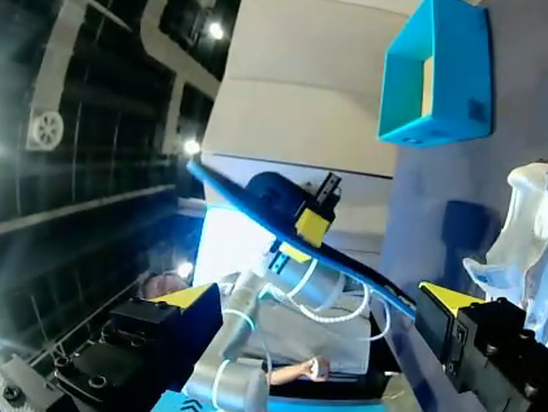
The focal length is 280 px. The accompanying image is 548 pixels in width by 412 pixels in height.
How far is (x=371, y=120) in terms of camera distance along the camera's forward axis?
190.7 centimetres

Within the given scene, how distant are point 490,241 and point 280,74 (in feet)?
6.587

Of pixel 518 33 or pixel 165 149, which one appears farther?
pixel 165 149

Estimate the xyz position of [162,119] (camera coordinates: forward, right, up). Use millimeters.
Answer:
(4604, -2119, 1535)

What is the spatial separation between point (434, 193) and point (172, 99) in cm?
503.5

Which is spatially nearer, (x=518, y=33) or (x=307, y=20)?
(x=518, y=33)

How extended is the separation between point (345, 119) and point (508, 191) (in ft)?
5.644

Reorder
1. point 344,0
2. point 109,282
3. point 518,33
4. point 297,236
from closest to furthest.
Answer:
point 297,236, point 518,33, point 344,0, point 109,282

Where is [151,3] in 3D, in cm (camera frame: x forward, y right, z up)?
(318.3, -213.8, 311.3)

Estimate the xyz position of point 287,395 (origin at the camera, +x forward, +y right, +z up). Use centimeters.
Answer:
(233.0, 4.6, -194.4)

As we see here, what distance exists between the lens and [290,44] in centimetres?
194.2

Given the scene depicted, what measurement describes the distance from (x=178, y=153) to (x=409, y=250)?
5.244 m

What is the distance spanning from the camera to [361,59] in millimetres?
1870

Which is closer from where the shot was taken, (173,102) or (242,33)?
(242,33)

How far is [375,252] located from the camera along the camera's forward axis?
6.770 feet

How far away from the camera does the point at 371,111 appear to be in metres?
1.916

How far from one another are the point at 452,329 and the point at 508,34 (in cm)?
55.5

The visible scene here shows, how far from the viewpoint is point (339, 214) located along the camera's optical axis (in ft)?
6.583

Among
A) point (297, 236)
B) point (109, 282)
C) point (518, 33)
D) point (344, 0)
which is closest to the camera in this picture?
point (297, 236)

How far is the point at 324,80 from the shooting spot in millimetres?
1959

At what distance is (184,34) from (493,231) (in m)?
5.396

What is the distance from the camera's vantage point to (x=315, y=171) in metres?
1.913

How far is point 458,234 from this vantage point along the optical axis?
484 mm
